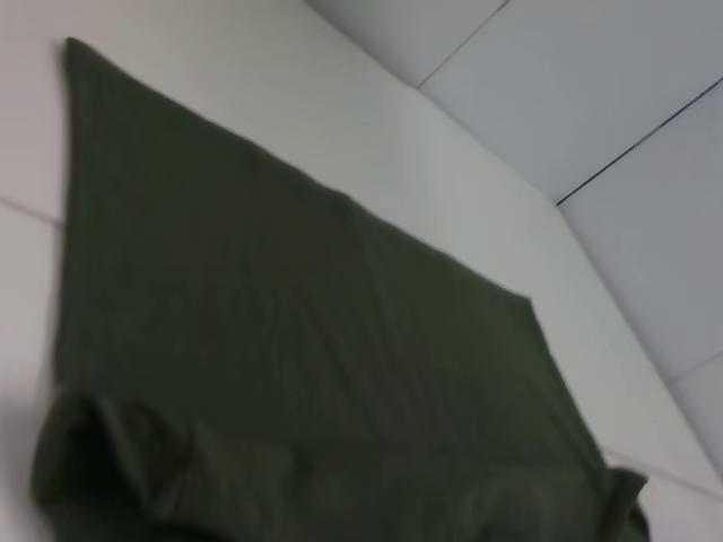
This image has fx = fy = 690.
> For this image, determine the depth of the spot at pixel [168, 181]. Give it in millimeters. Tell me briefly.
409 mm.
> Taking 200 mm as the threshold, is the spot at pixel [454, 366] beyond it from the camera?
yep
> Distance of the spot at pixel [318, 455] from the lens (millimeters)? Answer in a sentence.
The camera is 354 mm from the spot at pixel [318, 455].
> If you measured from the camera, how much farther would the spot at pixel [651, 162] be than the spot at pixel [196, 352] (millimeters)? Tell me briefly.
Approximately 806 mm.
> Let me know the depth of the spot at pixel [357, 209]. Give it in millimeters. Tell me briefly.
Looks like 578 mm.
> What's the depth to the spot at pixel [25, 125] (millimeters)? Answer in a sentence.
The camera is 355 mm from the spot at pixel [25, 125].
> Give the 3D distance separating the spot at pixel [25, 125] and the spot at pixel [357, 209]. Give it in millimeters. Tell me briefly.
approx 282 mm
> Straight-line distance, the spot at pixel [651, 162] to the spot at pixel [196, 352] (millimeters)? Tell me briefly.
Best guess: 1010 mm.
